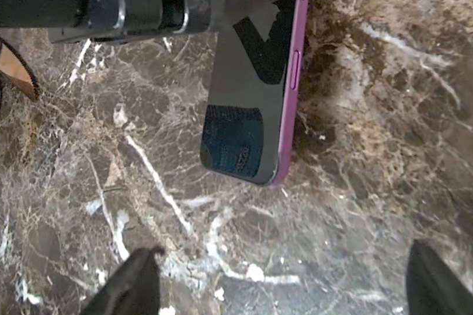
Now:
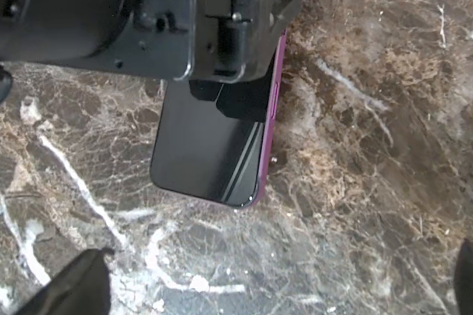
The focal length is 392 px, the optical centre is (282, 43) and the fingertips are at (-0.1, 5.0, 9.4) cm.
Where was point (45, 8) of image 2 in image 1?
out of view
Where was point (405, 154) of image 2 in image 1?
out of view
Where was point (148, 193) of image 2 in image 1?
[207, 181]
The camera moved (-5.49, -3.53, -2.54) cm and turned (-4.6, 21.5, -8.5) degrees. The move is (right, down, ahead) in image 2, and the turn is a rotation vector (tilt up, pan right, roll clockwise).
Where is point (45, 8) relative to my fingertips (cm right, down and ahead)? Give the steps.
In image 1: out of view, so can't triangulate
Depth by eye ≈ 10.4 cm
Right of the camera = (x − centre x) × depth / focal length = (45 − 282) × 10.4 / 392 = -6.3 cm
Down from the camera = (y − centre y) × depth / focal length = (8 − 43) × 10.4 / 392 = -0.9 cm
From the fingertips = (right, down, depth) − fingertips = (-6.3, -0.9, 10.4) − (-0.1, 5.0, 9.4) = (-6.2, -5.9, 1.0) cm
Would the fingertips close on that exact spot? no
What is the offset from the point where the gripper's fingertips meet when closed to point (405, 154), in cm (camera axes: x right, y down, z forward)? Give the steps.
In image 1: out of view, so can't triangulate
Depth by eye ≈ 21.5 cm
Right of the camera ≈ 6.7 cm
Down from the camera ≈ 5.7 cm
From the fingertips = (right, down, depth) − fingertips = (6.7, 5.7, 21.5) − (-0.1, 5.0, 9.4) = (6.8, 0.7, 12.1) cm
Would the fingertips close on that exact spot? no
